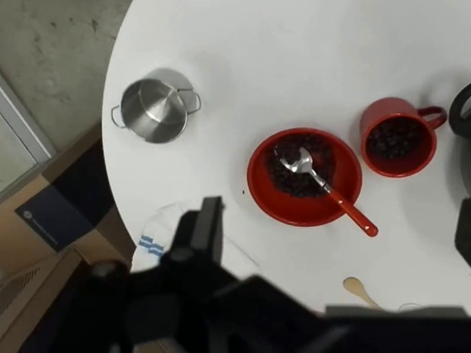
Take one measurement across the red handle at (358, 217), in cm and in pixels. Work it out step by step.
Physical span ≈ 8.8 cm
Opposite edges: (331, 190), (376, 235)
Span in the image = √((376 − 331)² + (235 − 190)²) = 64 px
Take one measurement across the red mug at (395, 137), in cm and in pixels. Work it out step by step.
Physical span ≈ 9.5 cm
Opposite edges: (360, 130), (436, 146)
Span in the image = √((436 − 360)² + (146 − 130)²) = 78 px
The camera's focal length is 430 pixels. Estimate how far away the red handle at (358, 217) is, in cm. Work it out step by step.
Distance from the camera = focal length × physical span ÷ span in the image = 430 × 8.8 ÷ 64 = 59.1 cm
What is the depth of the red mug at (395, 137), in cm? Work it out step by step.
Distance from the camera = focal length × physical span ÷ span in the image = 430 × 9.5 ÷ 78 = 52.4 cm
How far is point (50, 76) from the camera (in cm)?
157.8
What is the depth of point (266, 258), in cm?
76.2
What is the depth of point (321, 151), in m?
0.64
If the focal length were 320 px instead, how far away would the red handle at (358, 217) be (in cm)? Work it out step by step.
Distance from the camera = focal length × physical span ÷ span in the image = 320 × 8.8 ÷ 64 = 44.0 cm
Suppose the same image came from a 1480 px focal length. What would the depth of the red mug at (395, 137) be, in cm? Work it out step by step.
Distance from the camera = focal length × physical span ÷ span in the image = 1480 × 9.5 ÷ 78 = 180.3 cm
